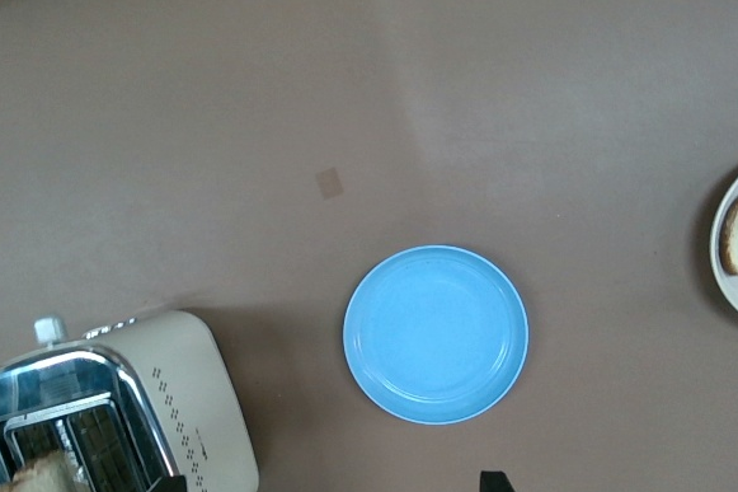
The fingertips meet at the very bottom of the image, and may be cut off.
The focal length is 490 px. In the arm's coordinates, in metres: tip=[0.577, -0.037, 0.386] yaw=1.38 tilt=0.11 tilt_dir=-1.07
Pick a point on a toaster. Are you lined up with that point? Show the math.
Toaster: pixel (206, 407)
Where the gripper would land: (389, 298)
Error right in the picture ≈ -0.180 m
Error up in the picture ≈ -0.095 m
Picture right, in the arm's axes = (cos(yaw), sin(yaw)) = (cos(1.38), sin(1.38)) = (0.190, 0.982)
Picture up, in the arm's axes = (-sin(yaw), cos(yaw)) = (-0.982, 0.190)
Move = error right × picture right + error up × picture up = -0.180 × (0.190, 0.982) + (-0.095) × (-0.982, 0.190) = (0.059, -0.195) m
Target = tip + move = (0.577, -0.037) + (0.059, -0.195) = (0.636, -0.232) m
Distance to move = √(0.059² + (-0.195)²) = 0.204 m
Lined up (within 0.02 m)? 0.204 ≥ 0.02, so no
